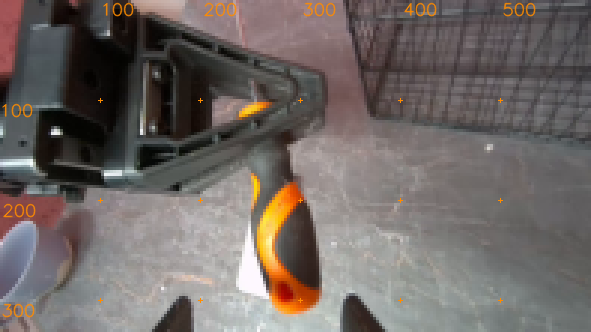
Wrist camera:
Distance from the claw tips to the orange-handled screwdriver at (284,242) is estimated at 2.4 cm.
